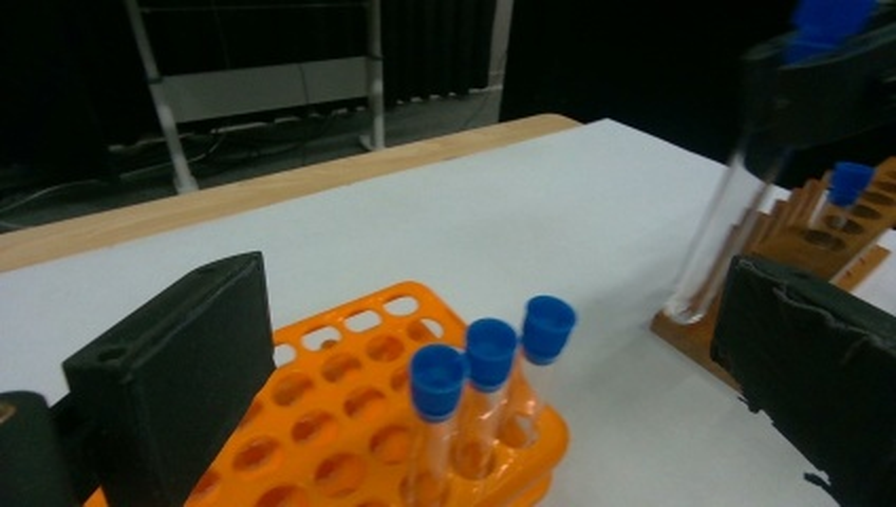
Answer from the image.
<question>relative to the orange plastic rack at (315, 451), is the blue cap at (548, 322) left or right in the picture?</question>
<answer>Right.</answer>
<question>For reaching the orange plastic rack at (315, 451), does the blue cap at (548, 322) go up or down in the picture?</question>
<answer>Down.</answer>
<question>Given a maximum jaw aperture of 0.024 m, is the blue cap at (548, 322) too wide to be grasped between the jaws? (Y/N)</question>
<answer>N.</answer>
